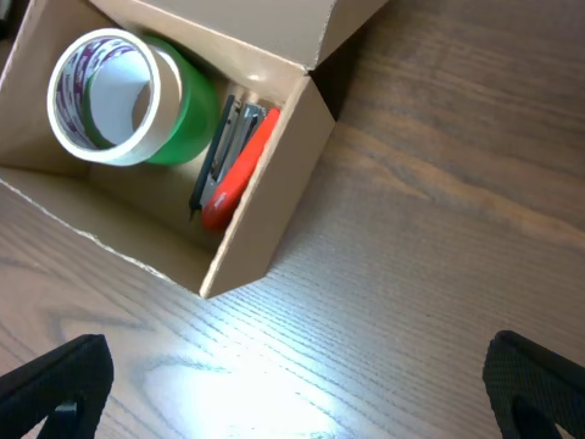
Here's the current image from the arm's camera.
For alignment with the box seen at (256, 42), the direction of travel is left.
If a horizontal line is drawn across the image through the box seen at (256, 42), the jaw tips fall below it.
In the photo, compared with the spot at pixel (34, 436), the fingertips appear higher.
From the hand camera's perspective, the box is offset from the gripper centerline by 6.9cm up.
